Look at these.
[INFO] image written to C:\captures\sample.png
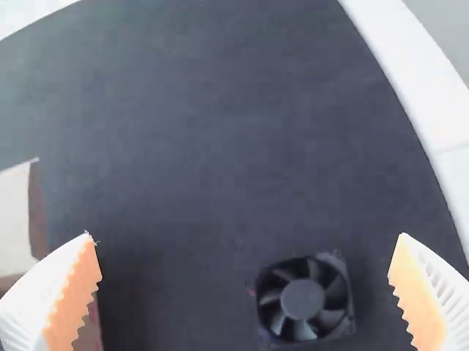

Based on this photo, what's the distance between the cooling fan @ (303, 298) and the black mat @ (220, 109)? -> about 27.8 cm
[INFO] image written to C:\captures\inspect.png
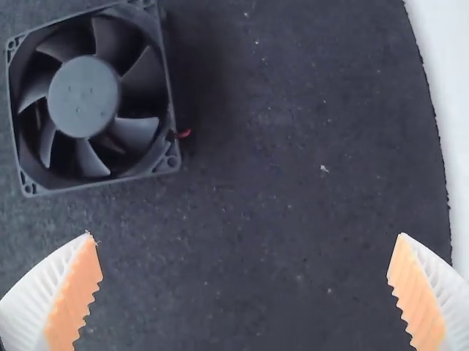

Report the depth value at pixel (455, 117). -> about 21.4 cm
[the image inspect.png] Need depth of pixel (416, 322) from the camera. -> about 9.9 cm
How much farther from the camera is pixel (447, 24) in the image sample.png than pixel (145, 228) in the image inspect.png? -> 27.5 cm
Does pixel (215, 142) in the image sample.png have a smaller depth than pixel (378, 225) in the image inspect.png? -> no
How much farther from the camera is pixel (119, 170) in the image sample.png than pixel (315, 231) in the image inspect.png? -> 28.4 cm
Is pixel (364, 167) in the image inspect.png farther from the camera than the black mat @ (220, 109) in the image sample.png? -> no
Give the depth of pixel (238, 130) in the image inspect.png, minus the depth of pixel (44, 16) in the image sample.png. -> -55.1 cm
